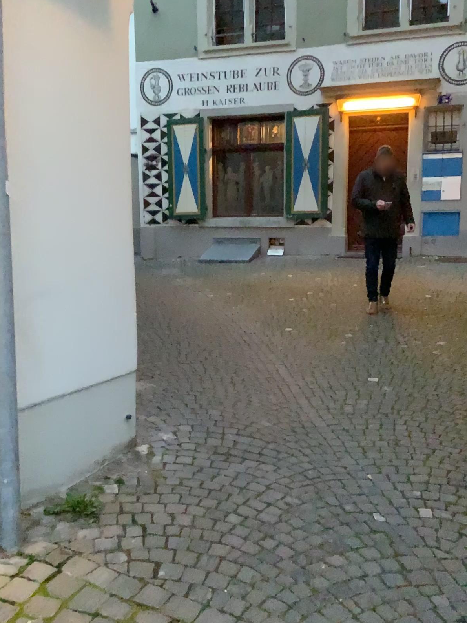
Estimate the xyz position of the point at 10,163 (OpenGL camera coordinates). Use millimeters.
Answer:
(-803, 532, -2235)

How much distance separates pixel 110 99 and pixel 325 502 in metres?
1.99

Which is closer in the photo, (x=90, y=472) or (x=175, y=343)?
(x=90, y=472)

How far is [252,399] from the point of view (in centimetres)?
393

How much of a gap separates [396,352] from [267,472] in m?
2.35

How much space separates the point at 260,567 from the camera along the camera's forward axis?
217 centimetres

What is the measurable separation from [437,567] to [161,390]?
2137 millimetres

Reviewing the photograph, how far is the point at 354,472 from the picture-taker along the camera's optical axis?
3.00 m

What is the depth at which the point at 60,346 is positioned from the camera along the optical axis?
102 inches

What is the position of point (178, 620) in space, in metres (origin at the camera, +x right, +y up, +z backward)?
(-0.16, -0.92, -1.87)

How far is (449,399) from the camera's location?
3.93 m

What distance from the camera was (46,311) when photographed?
2487mm

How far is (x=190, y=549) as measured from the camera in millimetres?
2238

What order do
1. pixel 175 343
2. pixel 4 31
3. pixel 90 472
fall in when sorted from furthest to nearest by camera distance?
pixel 175 343 > pixel 90 472 > pixel 4 31

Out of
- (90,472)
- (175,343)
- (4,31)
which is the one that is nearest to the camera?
(4,31)

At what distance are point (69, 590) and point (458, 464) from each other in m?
1.95

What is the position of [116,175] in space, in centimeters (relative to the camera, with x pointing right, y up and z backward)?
(-52, 61, -279)

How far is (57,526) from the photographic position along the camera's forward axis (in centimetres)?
231

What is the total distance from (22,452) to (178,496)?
66cm

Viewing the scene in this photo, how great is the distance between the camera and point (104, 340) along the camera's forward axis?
112 inches

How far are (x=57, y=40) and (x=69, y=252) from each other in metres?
0.83
